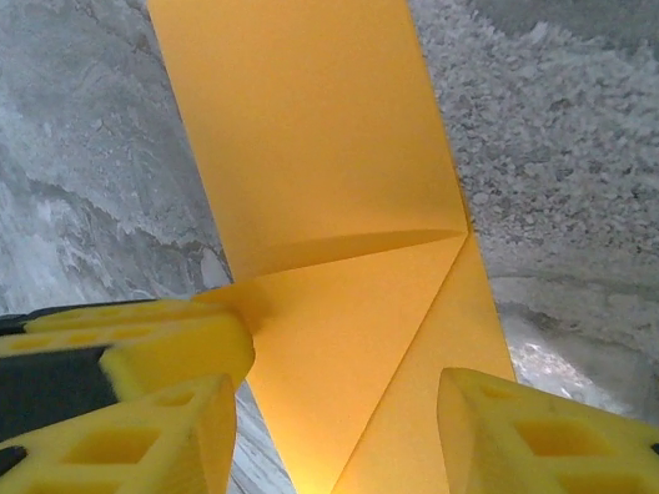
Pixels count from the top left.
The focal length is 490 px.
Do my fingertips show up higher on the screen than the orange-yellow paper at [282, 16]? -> no
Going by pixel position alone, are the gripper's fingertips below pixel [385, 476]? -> no
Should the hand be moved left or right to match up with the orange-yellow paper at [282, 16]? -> left
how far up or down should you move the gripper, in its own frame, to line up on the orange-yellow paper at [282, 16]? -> 6.3cm up
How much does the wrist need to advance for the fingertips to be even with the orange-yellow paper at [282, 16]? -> ~6.7cm
